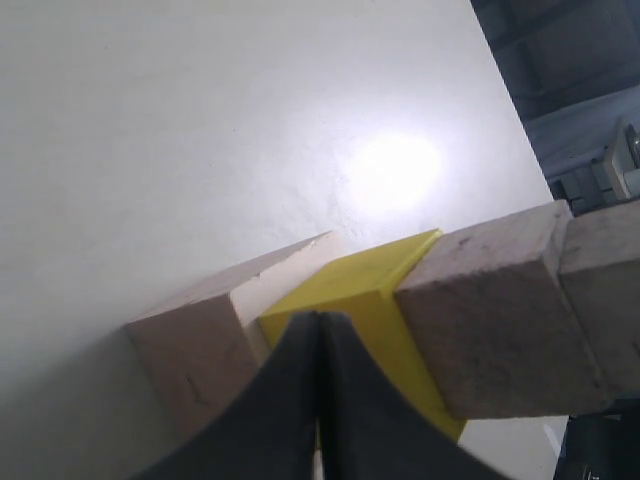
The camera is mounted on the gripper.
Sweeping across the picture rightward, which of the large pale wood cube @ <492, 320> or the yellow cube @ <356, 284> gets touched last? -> the large pale wood cube
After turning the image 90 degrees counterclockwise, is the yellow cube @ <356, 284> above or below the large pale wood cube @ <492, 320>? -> below
